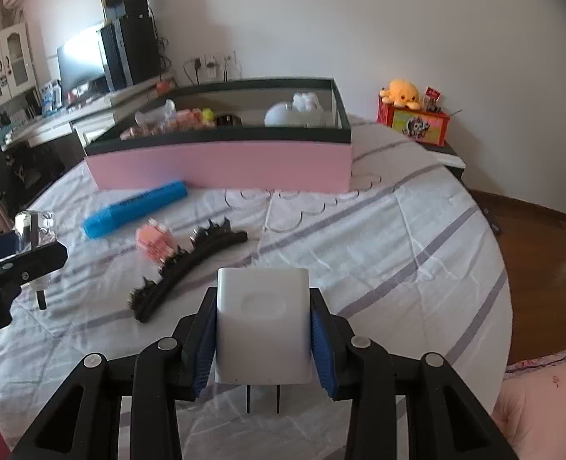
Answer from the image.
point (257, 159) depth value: 203 mm
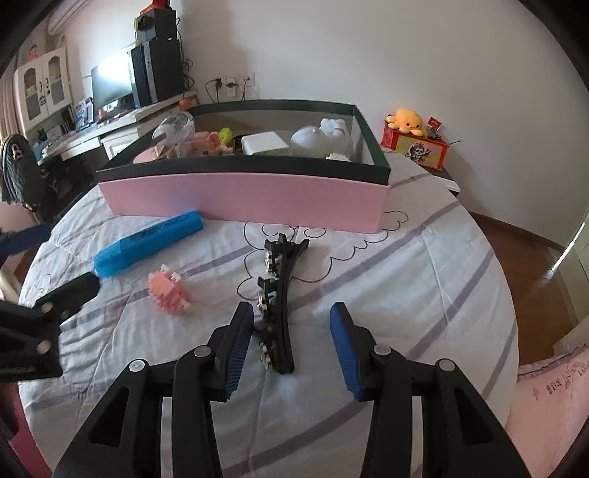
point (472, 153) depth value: 972 mm
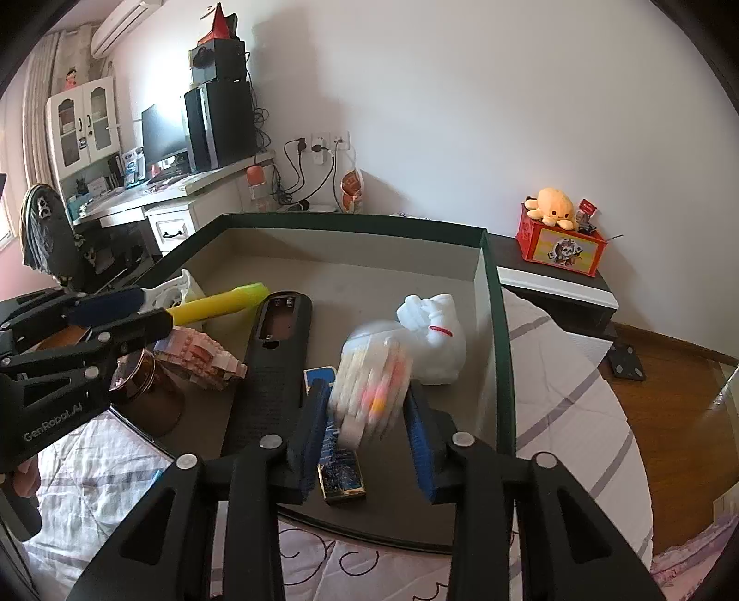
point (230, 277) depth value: 270 mm
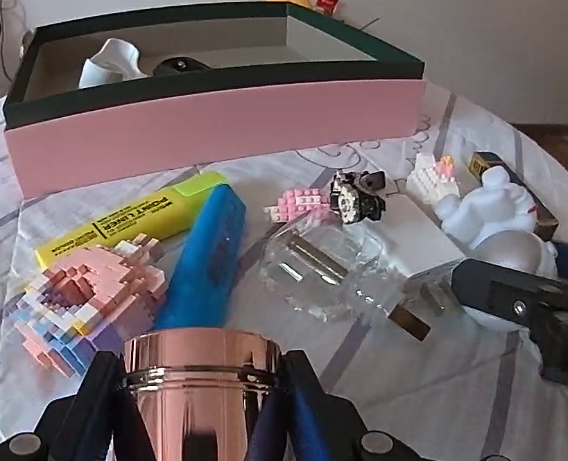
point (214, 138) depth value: 247 mm
